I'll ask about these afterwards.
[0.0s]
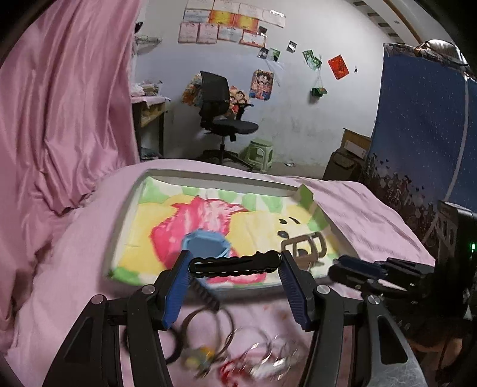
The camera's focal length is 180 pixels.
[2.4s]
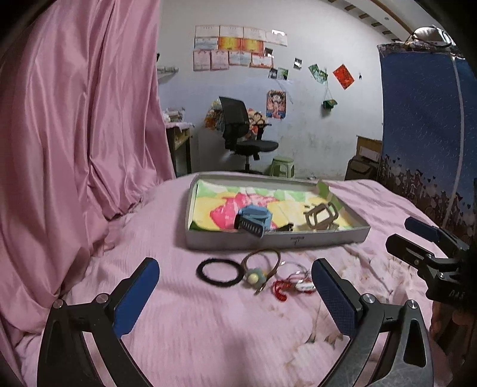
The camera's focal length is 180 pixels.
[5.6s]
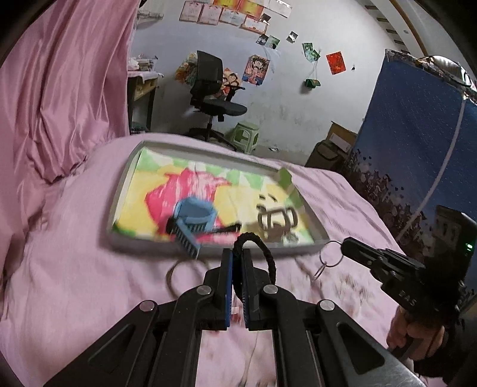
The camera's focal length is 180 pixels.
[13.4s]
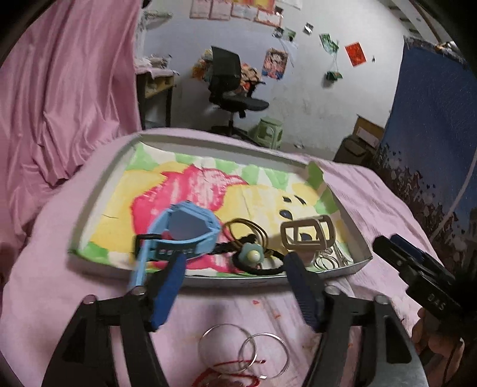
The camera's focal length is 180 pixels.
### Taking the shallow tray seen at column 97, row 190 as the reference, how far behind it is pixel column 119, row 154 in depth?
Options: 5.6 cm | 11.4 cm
5.6 cm

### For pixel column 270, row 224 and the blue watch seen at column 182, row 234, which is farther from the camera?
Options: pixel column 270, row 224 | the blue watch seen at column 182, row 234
pixel column 270, row 224

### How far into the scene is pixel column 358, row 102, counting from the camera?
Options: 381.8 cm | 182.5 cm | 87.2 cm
182.5 cm

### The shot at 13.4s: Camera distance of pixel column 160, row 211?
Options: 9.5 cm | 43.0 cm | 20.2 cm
20.2 cm

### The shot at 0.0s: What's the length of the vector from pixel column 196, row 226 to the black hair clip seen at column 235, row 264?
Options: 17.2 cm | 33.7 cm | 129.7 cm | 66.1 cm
17.2 cm

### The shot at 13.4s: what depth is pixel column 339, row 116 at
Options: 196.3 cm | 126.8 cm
196.3 cm

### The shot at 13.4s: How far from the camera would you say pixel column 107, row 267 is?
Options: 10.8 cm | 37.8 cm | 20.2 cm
10.8 cm

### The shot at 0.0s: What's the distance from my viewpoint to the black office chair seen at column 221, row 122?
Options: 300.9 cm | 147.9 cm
147.9 cm

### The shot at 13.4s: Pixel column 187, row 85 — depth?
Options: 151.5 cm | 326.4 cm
151.5 cm

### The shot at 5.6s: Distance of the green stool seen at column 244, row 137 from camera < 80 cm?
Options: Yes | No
No

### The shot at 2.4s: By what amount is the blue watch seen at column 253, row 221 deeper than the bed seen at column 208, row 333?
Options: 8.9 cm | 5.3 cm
8.9 cm

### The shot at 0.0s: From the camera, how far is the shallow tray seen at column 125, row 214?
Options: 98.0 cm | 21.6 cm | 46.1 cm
21.6 cm

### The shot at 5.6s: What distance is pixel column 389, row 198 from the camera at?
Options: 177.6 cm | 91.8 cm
91.8 cm

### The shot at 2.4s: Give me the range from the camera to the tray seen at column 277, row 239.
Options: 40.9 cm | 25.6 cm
25.6 cm

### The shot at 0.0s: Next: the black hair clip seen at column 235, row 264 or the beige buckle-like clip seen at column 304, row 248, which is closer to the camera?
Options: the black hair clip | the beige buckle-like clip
the black hair clip

